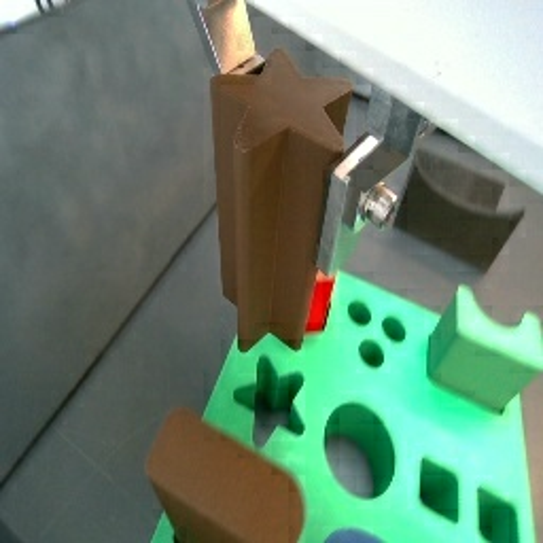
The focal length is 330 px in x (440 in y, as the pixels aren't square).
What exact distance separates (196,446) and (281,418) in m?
0.170

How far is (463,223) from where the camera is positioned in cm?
39.2

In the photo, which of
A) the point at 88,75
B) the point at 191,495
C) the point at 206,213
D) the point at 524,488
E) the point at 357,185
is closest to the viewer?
the point at 357,185

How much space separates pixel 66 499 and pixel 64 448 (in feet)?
0.104

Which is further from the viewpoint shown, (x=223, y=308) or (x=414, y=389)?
(x=223, y=308)

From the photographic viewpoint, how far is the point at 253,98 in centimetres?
11.7

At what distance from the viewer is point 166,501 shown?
136 mm

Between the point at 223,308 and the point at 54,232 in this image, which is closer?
the point at 54,232

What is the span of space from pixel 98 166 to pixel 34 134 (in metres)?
0.054

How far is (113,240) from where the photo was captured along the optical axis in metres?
0.331

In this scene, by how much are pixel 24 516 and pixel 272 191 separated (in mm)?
275

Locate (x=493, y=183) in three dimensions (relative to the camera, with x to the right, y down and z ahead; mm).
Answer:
(311, -92, 448)

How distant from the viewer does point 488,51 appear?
6.5 centimetres

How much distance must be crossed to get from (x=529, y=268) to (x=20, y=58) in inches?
22.91

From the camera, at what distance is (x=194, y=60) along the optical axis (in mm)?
423

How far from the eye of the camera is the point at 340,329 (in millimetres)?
291

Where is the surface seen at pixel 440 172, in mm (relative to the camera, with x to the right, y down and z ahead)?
(248, -108, 468)

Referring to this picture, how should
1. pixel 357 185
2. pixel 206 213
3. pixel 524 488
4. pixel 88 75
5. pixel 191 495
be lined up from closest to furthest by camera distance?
pixel 357 185, pixel 191 495, pixel 524 488, pixel 88 75, pixel 206 213

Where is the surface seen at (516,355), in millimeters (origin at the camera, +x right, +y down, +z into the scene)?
(175, 43, 229)

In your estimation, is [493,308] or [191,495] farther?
[493,308]

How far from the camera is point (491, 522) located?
9.58 inches

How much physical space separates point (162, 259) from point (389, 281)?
0.861ft

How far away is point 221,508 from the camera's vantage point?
0.403 ft
